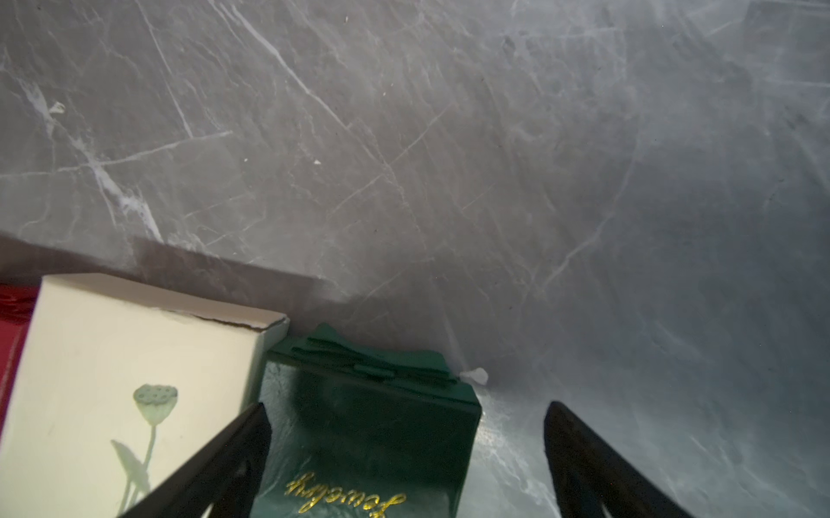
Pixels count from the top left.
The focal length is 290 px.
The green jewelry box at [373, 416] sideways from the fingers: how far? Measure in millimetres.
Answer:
Left: 13 mm
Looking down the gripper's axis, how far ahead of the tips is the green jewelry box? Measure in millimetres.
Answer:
8 mm
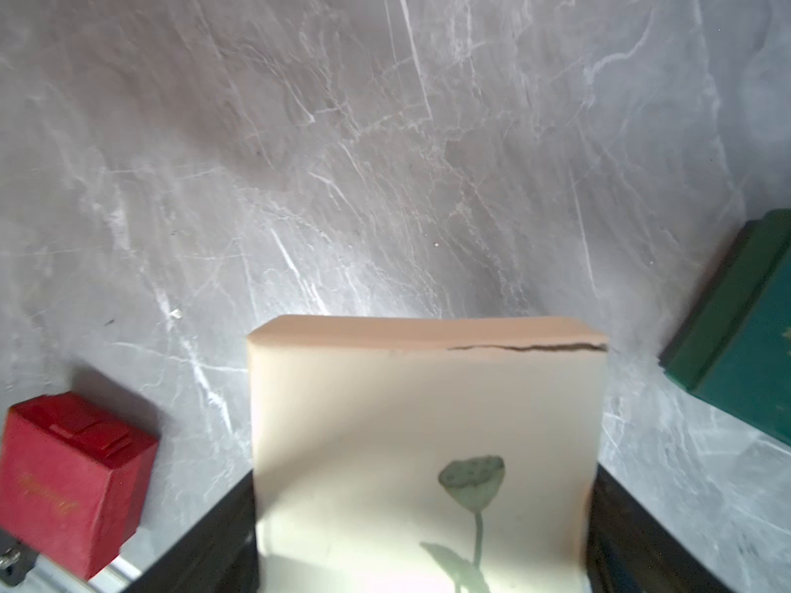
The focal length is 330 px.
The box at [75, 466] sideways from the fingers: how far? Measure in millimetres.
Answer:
Left: 222 mm
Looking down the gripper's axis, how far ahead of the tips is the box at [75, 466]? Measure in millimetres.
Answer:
76 mm
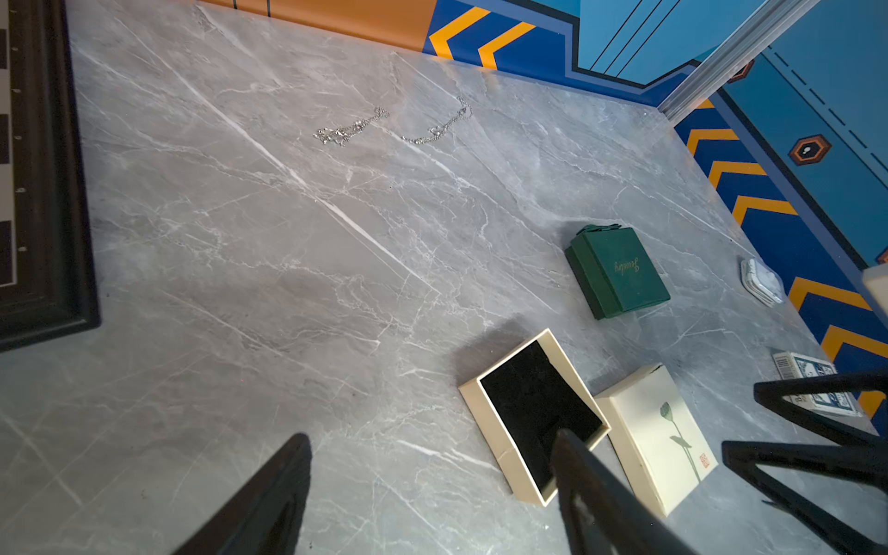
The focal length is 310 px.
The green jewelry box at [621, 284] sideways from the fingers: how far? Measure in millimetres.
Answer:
Right: 189 mm
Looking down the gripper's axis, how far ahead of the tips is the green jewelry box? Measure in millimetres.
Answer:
213 mm
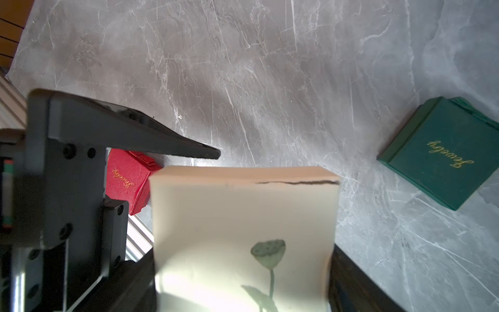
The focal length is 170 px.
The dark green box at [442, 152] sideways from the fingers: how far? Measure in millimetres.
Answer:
Right: 216 mm
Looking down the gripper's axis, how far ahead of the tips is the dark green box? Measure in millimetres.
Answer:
110 mm
